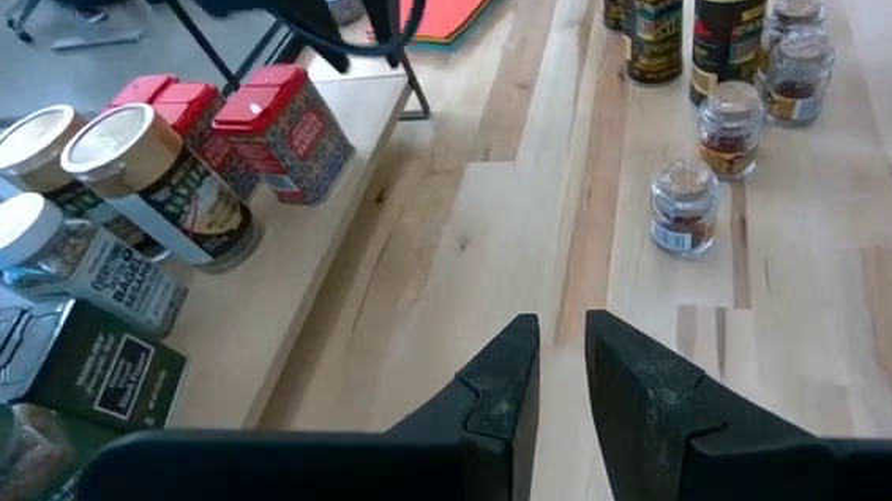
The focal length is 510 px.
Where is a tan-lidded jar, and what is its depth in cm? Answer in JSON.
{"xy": [128, 157], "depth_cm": 28.7}
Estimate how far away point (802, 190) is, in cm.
34.6
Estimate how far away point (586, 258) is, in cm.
35.6
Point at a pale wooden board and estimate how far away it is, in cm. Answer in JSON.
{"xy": [232, 335], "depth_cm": 33.1}
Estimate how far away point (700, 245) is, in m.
0.329
